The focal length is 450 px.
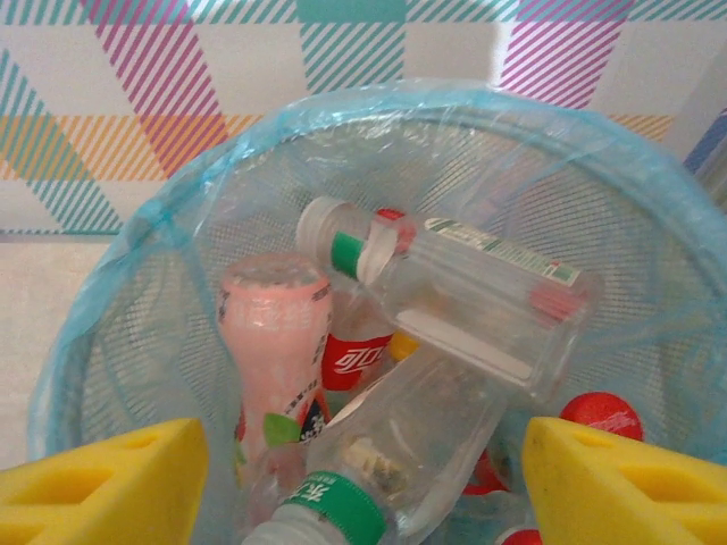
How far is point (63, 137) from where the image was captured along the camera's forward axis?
0.47m

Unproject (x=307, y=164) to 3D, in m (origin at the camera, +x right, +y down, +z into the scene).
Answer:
(-0.028, -0.062, 0.250)

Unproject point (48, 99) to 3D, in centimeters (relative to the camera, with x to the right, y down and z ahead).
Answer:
(-30.2, -17.0, 43.0)

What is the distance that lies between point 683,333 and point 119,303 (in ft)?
0.78

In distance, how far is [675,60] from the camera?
0.38 m

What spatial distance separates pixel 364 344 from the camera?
30.8cm

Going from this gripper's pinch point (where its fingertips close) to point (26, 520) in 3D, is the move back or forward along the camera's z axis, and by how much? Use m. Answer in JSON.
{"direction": "back", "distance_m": 0.035}

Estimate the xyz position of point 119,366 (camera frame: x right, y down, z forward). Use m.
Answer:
(-0.097, 0.037, 0.180)

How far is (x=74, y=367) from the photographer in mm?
161

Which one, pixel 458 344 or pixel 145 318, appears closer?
pixel 145 318

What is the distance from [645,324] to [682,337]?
0.02 metres

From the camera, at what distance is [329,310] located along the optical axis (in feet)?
0.83

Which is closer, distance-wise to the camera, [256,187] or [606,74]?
[256,187]

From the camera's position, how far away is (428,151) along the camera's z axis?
0.824ft

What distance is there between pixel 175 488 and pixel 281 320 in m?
0.15

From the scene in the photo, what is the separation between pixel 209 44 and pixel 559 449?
1.351 feet

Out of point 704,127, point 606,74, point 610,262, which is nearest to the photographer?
point 610,262

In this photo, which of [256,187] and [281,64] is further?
[281,64]

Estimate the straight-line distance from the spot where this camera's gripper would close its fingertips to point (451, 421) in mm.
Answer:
112

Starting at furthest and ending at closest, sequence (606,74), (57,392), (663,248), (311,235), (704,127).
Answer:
(704,127) > (606,74) > (311,235) > (663,248) > (57,392)

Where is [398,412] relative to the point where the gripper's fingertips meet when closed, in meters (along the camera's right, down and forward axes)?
(0.015, 0.023, 0.095)

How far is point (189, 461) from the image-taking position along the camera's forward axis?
8.5 cm

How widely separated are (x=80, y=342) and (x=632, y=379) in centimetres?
24.3

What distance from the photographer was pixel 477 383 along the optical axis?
0.22 meters

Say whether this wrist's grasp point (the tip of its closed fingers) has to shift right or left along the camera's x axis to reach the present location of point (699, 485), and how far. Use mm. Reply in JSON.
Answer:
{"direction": "right", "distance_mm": 49}

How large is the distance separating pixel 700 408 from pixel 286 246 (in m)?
0.22

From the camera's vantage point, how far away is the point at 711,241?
179 millimetres
